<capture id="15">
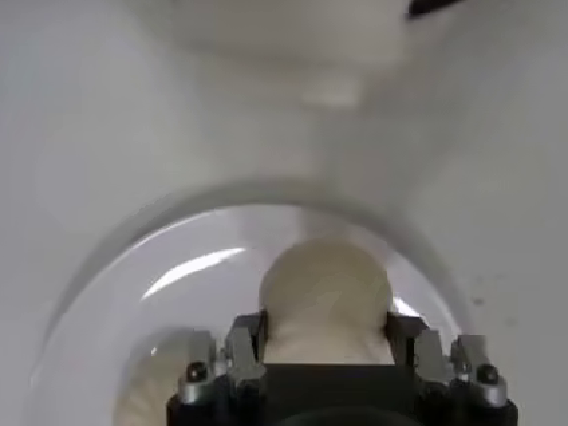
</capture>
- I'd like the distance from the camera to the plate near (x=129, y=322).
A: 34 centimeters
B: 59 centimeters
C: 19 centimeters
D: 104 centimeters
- A
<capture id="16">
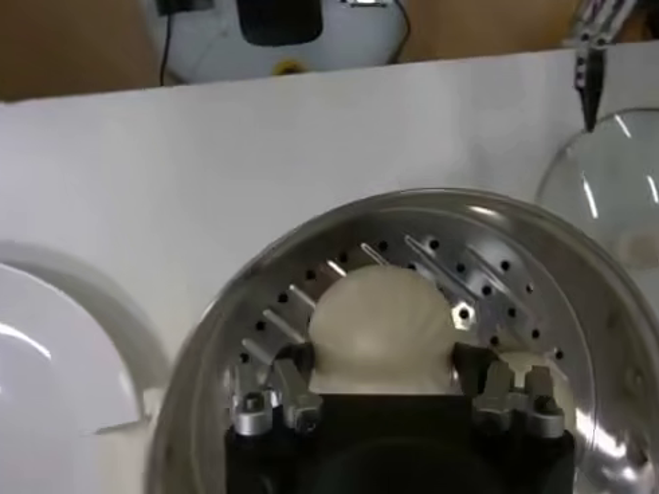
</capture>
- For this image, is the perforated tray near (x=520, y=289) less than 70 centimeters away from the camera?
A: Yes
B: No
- A
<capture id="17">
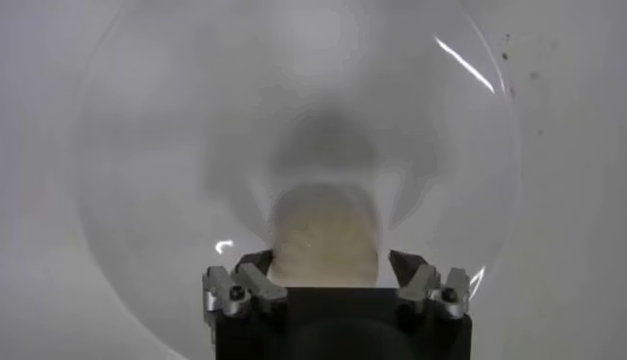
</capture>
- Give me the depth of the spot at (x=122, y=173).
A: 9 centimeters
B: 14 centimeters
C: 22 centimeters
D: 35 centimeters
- C
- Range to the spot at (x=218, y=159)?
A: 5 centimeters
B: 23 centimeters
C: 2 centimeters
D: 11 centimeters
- B
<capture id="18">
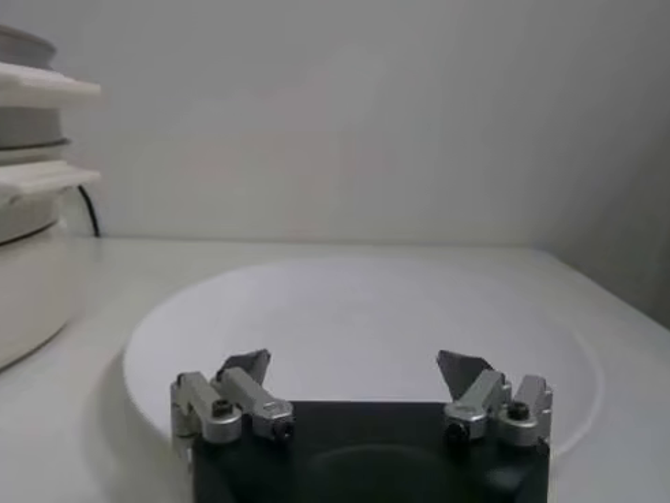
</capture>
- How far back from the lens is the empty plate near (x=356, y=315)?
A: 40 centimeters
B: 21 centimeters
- A
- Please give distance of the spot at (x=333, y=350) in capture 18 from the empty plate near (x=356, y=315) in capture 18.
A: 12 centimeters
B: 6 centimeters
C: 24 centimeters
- B
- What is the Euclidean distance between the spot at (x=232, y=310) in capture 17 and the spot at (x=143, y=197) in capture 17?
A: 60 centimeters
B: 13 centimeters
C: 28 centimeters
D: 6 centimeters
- B
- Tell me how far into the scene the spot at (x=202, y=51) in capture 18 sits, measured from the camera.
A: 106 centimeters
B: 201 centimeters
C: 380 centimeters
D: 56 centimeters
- D
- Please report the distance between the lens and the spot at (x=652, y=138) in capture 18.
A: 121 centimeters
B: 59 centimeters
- B
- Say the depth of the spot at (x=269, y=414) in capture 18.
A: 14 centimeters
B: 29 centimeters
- A
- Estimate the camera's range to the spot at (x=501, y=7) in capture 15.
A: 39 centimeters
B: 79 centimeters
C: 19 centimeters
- A
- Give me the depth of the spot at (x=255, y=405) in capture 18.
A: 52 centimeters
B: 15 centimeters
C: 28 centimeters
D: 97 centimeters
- B
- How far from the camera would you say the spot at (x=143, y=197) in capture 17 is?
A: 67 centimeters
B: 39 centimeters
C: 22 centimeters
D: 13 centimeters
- C
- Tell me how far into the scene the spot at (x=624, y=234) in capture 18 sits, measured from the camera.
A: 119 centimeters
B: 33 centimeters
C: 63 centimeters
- C
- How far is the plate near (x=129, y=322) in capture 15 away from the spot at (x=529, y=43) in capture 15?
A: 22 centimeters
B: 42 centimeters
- B
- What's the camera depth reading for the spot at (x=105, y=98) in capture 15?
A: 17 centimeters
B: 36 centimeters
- B
